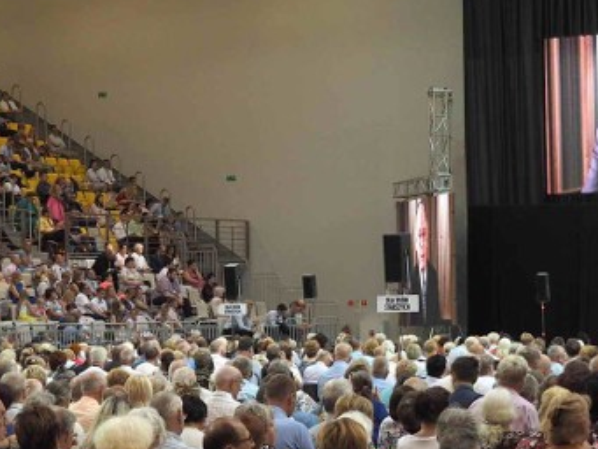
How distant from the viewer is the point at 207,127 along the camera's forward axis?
32259mm

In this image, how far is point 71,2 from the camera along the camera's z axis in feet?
111

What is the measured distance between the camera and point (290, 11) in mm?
31385

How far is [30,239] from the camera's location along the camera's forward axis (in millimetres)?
29730

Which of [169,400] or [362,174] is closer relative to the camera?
[169,400]

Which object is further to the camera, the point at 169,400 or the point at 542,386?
the point at 542,386

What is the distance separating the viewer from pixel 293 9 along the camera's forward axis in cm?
3133

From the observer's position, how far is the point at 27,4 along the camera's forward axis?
34354 mm

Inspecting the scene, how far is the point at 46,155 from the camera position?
3273 centimetres

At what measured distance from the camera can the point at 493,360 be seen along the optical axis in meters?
13.7

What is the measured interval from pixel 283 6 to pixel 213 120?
2.52 metres

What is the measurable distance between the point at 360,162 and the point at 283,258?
2304mm

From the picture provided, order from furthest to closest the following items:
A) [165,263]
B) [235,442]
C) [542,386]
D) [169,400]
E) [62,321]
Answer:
[165,263]
[62,321]
[542,386]
[169,400]
[235,442]

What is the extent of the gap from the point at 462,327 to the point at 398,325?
1.13 meters

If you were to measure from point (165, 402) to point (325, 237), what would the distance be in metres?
21.9

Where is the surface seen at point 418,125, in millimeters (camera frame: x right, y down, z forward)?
(2076, -1727, 29925)

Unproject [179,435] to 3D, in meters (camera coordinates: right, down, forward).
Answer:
(-0.63, 1.11, 9.08)

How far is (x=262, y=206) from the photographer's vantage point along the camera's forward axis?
1240 inches

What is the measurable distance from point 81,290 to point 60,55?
8.34m

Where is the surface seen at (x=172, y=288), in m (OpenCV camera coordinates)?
(-2.10, 1.07, 28.90)

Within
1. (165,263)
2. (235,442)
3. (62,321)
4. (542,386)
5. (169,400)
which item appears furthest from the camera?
(165,263)

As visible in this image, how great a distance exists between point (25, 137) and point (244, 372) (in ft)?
68.1
